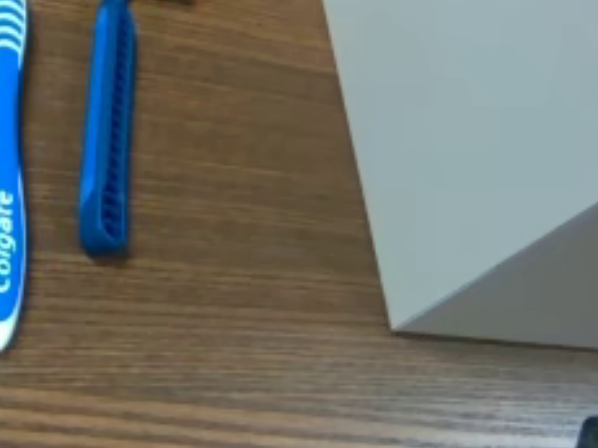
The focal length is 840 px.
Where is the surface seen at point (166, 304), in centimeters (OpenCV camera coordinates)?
(-3.6, 2.1, 22.5)

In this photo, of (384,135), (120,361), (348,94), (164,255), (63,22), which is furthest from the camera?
(348,94)

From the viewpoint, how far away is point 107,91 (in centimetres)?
23.7

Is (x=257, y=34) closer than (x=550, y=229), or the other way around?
(x=550, y=229)

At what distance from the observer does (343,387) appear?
24.1cm

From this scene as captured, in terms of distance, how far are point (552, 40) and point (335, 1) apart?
0.368ft

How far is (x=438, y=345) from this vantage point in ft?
0.87

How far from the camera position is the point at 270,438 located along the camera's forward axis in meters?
0.22

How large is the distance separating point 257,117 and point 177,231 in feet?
0.18

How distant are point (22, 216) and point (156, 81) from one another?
0.242ft

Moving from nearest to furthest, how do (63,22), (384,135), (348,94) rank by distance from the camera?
(63,22)
(384,135)
(348,94)

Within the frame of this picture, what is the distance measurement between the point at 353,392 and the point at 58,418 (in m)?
0.08

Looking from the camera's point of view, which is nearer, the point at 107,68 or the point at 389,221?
the point at 107,68

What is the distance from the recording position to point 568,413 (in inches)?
10.98

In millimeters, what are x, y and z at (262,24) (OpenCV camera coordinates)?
(-13, -71, 296)

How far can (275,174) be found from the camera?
0.27 m

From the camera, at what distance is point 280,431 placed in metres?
0.23

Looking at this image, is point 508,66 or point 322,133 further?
point 322,133

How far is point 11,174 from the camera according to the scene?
20.7 centimetres

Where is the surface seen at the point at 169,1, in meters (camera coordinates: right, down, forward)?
(-0.044, -0.076, 0.279)

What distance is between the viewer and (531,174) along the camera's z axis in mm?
221

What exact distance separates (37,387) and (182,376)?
0.04 m

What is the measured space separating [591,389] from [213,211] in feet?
0.45
